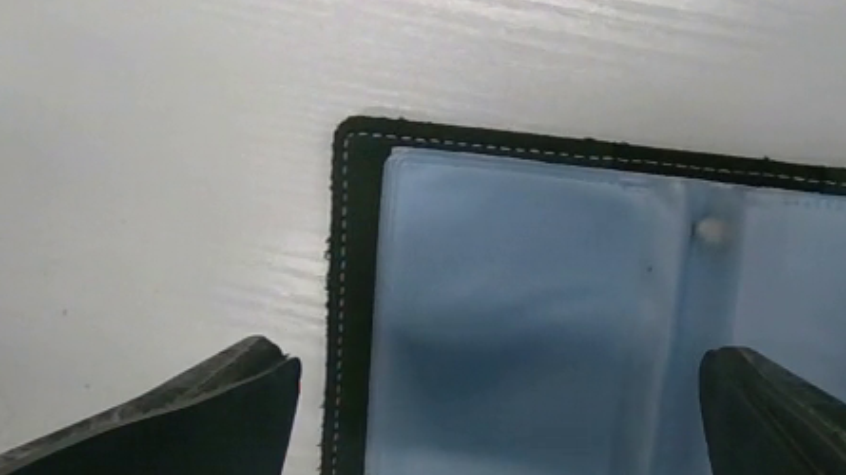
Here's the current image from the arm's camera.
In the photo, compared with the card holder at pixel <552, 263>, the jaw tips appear lower.
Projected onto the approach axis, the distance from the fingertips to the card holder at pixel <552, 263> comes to 3.0 centimeters.
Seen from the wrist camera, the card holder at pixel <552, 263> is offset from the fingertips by 1.2 centimeters right.
